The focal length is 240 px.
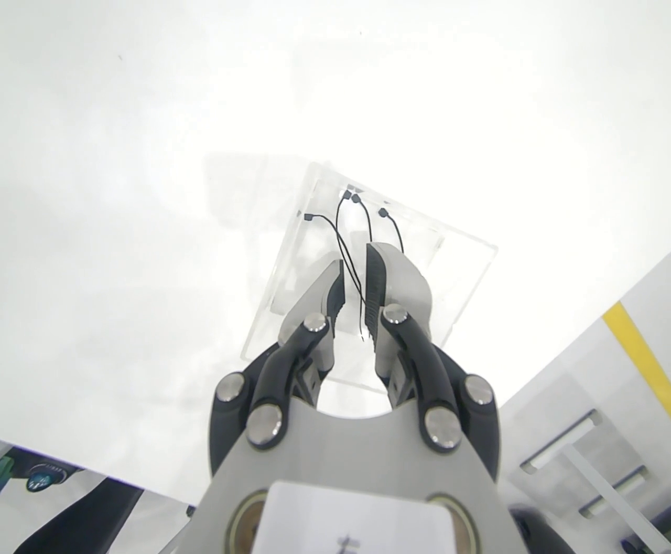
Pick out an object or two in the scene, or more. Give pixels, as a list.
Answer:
- clear plastic tray [462, 263]

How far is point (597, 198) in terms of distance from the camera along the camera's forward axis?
0.510 ft

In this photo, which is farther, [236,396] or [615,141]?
[615,141]

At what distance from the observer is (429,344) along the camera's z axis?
7.7cm

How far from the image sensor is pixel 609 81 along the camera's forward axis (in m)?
0.14

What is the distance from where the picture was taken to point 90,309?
0.436ft

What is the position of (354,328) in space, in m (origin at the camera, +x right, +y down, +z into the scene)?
(-0.001, 0.047, 0.158)

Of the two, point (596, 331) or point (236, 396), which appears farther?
point (596, 331)

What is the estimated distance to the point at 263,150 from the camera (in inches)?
4.82

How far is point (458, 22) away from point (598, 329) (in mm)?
1480

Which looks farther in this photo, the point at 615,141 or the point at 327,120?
the point at 615,141

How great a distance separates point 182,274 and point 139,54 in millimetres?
106

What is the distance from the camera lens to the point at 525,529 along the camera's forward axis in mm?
1244

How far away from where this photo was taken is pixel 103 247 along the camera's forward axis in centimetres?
12.5

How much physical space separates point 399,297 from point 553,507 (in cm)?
225.1

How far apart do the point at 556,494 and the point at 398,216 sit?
2.16 metres

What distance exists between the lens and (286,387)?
0.213 ft

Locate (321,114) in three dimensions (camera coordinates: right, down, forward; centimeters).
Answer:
(-1.8, -7.5, 12.1)
